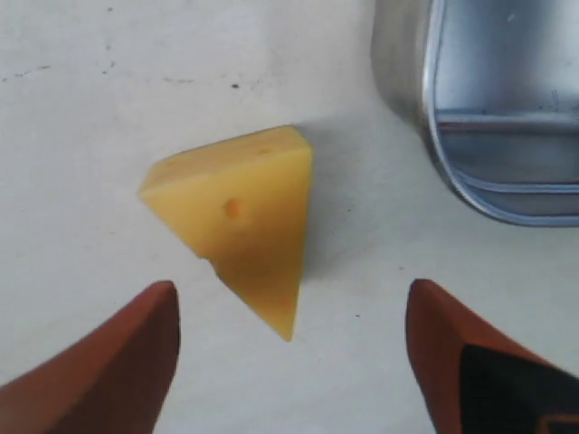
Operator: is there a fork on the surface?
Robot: no, there's no fork
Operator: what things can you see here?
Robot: a cheese-like wedge, a grey metallic container, dark gripper fingers, a pale surface
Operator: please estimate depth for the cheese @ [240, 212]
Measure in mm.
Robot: 128 millimeters
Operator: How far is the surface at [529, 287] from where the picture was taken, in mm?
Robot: 206 millimeters
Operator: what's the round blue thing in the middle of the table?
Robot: the thing in the middle is a yellow-orange wedge, not round or blue.
